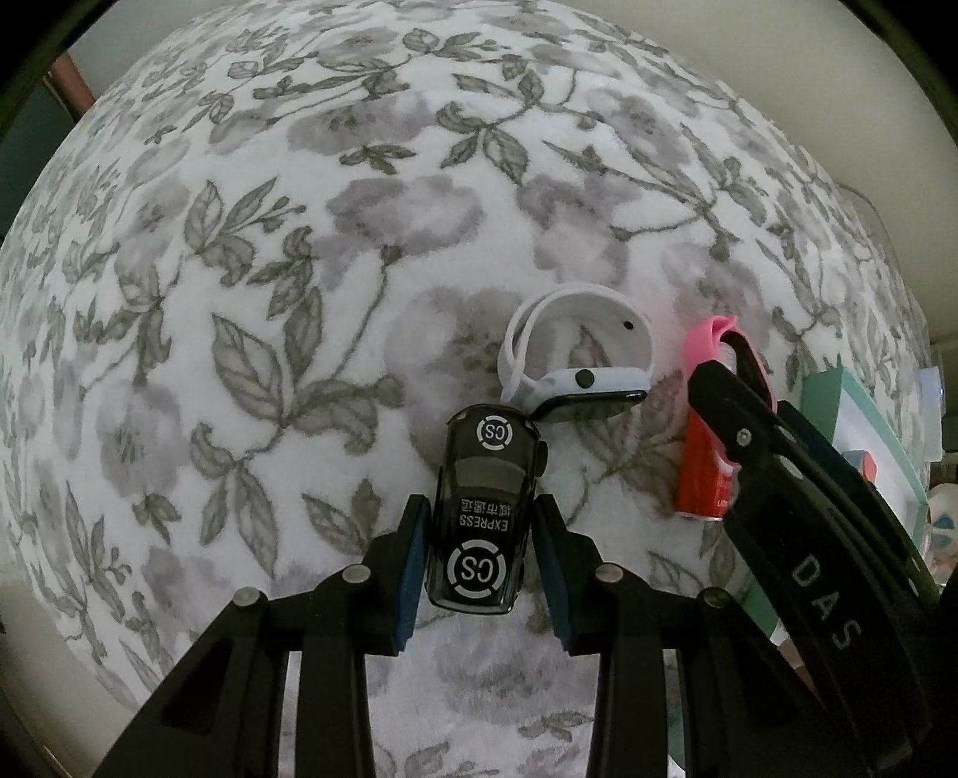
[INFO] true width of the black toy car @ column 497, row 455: 3.0 cm
